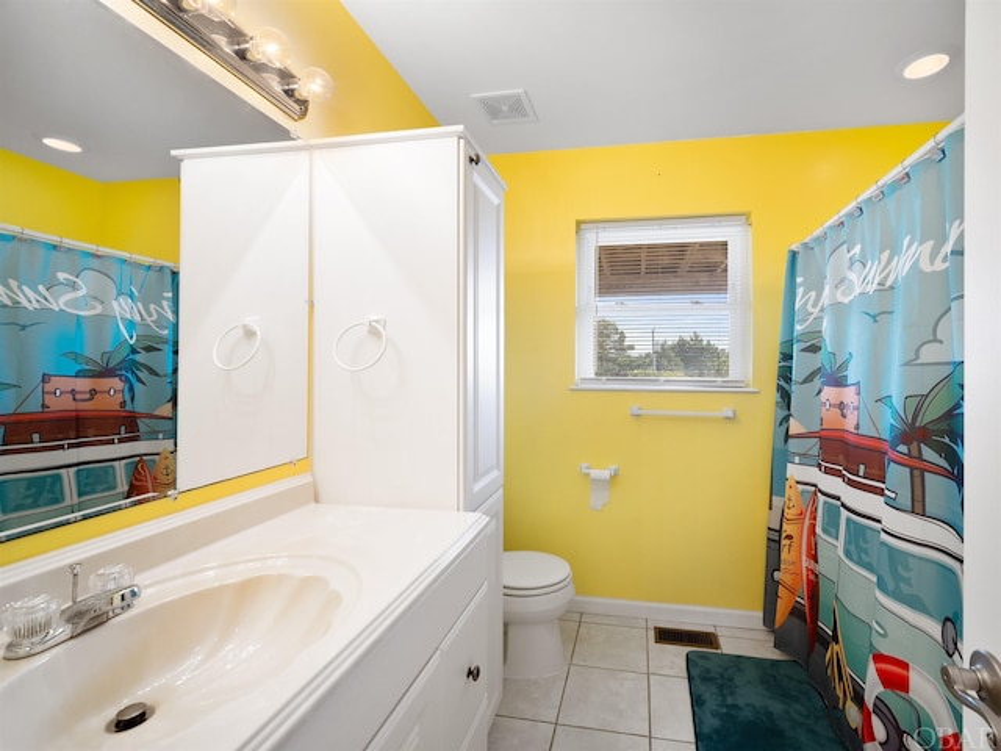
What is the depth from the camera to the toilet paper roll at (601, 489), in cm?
250.8
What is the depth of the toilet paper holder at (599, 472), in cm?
250.6
